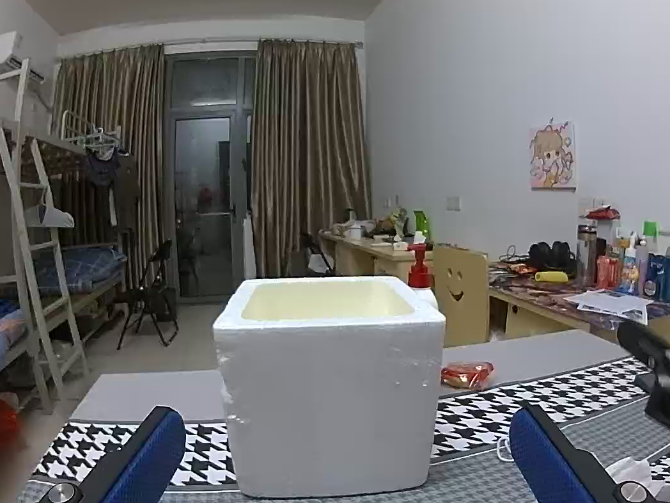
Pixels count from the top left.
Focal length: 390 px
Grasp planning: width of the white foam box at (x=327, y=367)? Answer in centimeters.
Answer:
Around 16.5 cm, I'd say.
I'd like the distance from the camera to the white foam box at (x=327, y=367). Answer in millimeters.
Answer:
281 mm.
